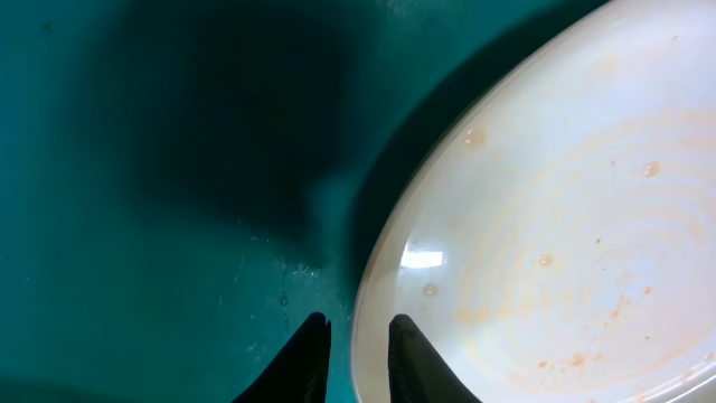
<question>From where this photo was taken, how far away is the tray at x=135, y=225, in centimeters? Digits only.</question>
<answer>9.5</answer>
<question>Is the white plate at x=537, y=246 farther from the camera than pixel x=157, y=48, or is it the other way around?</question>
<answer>white plate at x=537, y=246</answer>
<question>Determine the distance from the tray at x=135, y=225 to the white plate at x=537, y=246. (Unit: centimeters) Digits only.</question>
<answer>11.2</answer>
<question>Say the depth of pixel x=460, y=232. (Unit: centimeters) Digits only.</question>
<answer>10.2</answer>
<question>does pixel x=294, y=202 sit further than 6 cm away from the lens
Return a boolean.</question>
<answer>true</answer>
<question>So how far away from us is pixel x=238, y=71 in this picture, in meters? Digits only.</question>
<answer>0.082</answer>
